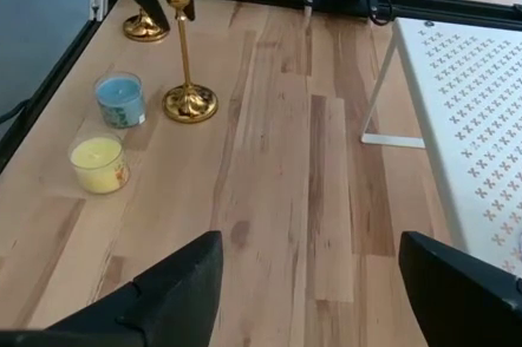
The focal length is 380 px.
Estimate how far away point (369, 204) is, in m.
0.410
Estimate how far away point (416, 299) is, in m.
0.095
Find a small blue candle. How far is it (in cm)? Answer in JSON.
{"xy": [118, 86], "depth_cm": 43.2}
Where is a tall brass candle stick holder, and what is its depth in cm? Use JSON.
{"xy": [189, 102], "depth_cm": 46.2}
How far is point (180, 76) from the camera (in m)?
0.512
